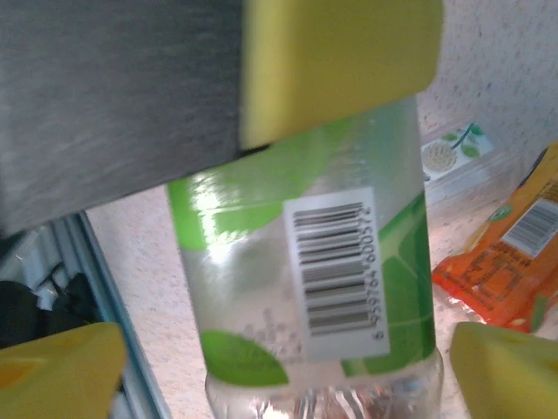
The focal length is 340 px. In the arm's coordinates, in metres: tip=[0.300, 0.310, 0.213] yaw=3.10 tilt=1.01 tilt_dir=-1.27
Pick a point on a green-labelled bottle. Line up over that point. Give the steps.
Green-labelled bottle: pixel (305, 263)
Where the gripper would land: (285, 339)
Gap right in the image ≈ 0.020 m
Gap up in the image ≈ 0.011 m
Image right, in the arm's axes = (cos(yaw), sin(yaw)) = (cos(3.10), sin(3.10)) = (-0.999, 0.042)
Image up, in the arm's axes = (-sin(yaw), cos(yaw)) = (-0.042, -0.999)
Move = gap right * image right + gap up * image up = 0.020 * (-0.999, 0.042) + 0.011 * (-0.042, -0.999) = (-0.020, -0.010) m
Target = tip + move = (0.300, 0.310) + (-0.020, -0.010) = (0.280, 0.300) m
Length of the move = sqrt((-0.020)^2 + (-0.010)^2) = 0.022 m
Lined up to begin with (within 0.02 m)? 0.022 >= 0.02, so no
